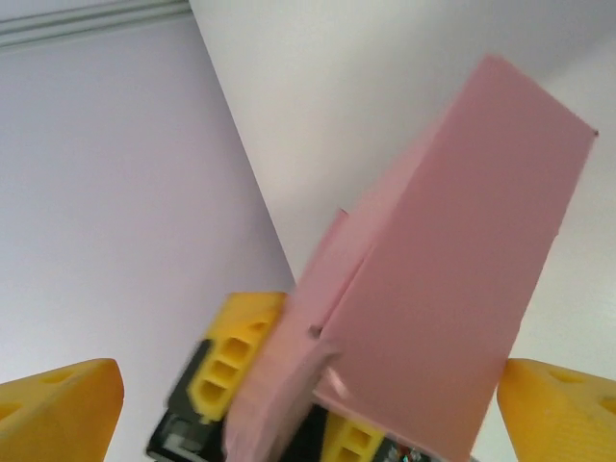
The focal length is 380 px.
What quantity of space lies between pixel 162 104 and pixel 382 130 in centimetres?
58.8

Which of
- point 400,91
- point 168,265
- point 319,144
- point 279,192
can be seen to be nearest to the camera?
point 400,91

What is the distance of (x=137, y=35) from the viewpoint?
71.6cm

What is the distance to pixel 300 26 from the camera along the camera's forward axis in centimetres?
34.7

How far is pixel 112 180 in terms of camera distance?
71.2cm

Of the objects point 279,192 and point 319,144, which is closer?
point 319,144

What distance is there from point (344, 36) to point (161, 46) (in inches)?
22.86

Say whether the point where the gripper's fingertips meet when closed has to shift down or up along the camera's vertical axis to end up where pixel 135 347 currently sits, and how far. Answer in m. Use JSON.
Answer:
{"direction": "down", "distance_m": 0.195}

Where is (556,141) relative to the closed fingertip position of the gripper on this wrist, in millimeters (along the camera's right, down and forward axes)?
(62, -58, 1)

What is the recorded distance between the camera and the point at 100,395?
8.4 centimetres

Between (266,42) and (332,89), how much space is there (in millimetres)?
150

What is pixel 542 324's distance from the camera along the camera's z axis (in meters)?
0.224

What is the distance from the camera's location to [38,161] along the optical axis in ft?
2.195

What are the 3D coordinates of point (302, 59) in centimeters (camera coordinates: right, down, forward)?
(-0.7, -16.9, 37.0)

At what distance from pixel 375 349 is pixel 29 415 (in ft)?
0.216

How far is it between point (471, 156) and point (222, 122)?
0.750 m

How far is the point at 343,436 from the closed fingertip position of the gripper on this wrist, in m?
0.111

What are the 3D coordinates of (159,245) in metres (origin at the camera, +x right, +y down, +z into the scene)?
(-0.299, 0.031, 0.744)

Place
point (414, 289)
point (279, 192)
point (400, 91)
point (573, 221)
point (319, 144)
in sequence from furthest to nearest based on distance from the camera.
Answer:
point (279, 192) > point (319, 144) > point (400, 91) > point (573, 221) > point (414, 289)

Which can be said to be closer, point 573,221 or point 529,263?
point 529,263

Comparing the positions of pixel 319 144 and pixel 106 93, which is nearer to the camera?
pixel 319 144

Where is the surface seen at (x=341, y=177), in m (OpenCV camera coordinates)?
(0.033, -0.055, 0.395)

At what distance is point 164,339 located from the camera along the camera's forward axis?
0.751 meters

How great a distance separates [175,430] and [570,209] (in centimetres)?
22.1

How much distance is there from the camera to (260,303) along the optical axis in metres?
0.175

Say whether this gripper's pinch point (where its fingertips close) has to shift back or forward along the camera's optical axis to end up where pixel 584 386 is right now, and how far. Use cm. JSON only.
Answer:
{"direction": "back", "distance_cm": 1.9}

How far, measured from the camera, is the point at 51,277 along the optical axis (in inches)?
26.81
